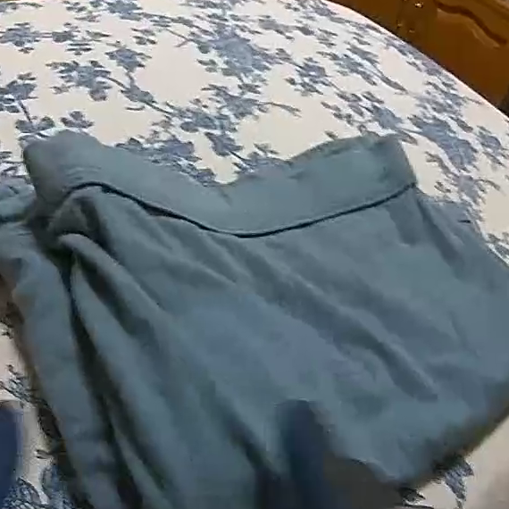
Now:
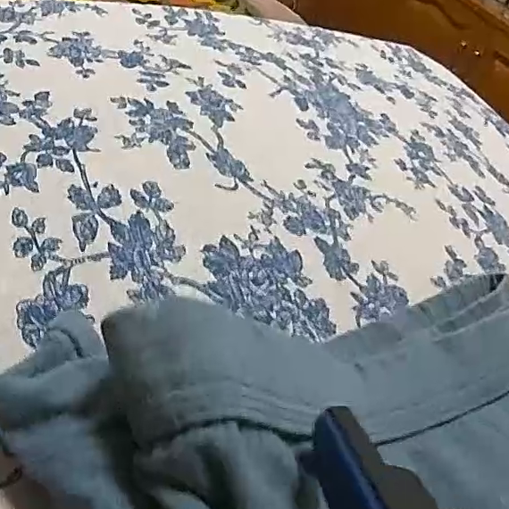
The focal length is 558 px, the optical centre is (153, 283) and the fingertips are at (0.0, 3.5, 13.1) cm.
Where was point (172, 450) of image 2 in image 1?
[63, 208]
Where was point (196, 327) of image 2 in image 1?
[75, 145]
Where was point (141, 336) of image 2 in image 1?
[42, 155]
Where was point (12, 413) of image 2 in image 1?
out of view
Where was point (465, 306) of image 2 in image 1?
[321, 155]
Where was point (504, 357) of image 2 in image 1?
[356, 181]
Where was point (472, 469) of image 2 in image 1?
[333, 258]
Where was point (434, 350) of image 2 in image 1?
[290, 181]
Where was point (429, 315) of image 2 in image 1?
[291, 164]
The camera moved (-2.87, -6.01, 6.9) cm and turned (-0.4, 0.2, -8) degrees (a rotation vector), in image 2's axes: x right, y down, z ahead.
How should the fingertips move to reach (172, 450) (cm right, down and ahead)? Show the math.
Match in image 1: (63, 208)
Lens distortion: small
Without the rotation = (63, 208) rotated by (0.4, -0.2, 8) degrees = (73, 192)
Shift in y = 192 - 450 = -258 px
Pixels from centre = 192 - 283 = -91 px
Depth = (focal length × move down - pixels from centre × move ahead) / shift = (558 × (-6.01) - (-91) × 6.9) / (-258) = (-3353.58 - (-627.9)) / (-258) = -2725.68 / (-258) = 10.6 cm
Right of the camera = (x - centre x) × depth / focal length = (172 - 153) × 10.6 / 558 = 0.4 cm
Down from the camera = (y - centre y) × depth / focal length = (450 - 283) × 10.6 / 558 = 3.2 cm
From the fingertips = (right, down, depth) - fingertips = (0.4, 3.2, 10.6) - (0.0, 3.5, 13.1) = (0.4, -0.3, -2.5) cm
Would closing now pinch that exact spot? yes
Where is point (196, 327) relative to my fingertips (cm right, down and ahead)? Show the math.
Match in image 1: (75, 145)
Lens distortion: small
Without the rotation = (75, 145) rotated by (0.4, -0.2, 8) degrees = (93, 131)
Shift in y = 131 - 327 = -196 px
Pixels from centre = 131 - 283 = -152 px
Depth = (focal length × move down - pixels from centre × move ahead) / shift = (558 × (-6.01) - (-152) × 6.9) / (-196) = (-3353.58 - (-1048.8)) / (-196) = -2304.78 / (-196) = 11.8 cm
Right of the camera = (x - centre x) × depth / focal length = (196 - 153) × 11.8 / 558 = 0.9 cm
Down from the camera = (y - centre y) × depth / focal length = (327 - 283) × 11.8 / 558 = 0.9 cm
From the fingertips = (right, down, depth) - fingertips = (0.9, 0.9, 11.8) - (0.0, 3.5, 13.1) = (0.9, -2.6, -1.3) cm
Would closing now pinch that exact spot? no
